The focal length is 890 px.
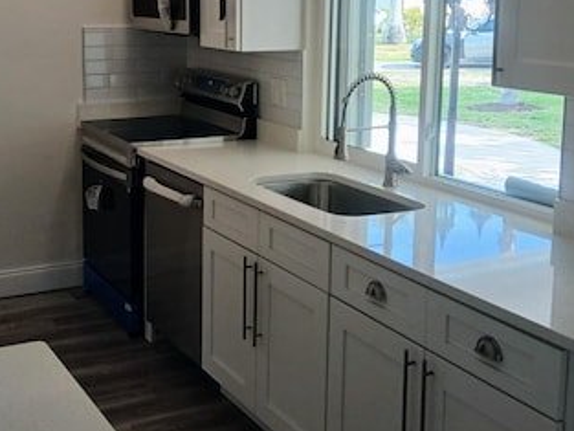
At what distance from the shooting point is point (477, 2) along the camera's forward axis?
3077mm

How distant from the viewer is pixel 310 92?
12.7 ft

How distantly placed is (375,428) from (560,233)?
764 millimetres

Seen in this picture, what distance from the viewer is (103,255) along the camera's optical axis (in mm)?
4344

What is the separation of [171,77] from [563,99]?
103 inches

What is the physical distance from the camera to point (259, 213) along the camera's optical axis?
3028mm

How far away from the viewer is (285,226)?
2887 mm

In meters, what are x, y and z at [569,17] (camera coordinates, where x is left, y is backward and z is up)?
(-0.68, -2.14, 0.48)

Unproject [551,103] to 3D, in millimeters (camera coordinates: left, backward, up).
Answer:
(-814, -2782, 349)

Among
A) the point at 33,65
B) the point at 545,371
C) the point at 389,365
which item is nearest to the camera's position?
the point at 545,371

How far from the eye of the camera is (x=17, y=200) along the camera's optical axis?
14.9 feet

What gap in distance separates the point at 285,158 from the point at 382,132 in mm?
432

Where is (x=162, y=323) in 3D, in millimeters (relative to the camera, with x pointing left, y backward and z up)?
(540, -3861, -463)

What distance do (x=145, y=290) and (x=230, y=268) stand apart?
84 centimetres

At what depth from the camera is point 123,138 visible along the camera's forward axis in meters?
4.03

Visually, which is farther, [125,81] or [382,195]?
[125,81]

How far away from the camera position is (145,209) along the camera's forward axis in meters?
3.90

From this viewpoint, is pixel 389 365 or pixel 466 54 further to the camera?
pixel 466 54

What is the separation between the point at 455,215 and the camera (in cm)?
286

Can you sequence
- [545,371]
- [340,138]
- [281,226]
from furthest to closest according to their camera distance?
[340,138] > [281,226] > [545,371]

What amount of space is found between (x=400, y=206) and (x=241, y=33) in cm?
112

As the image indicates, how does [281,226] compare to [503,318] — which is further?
[281,226]

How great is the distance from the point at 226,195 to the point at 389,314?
100 centimetres
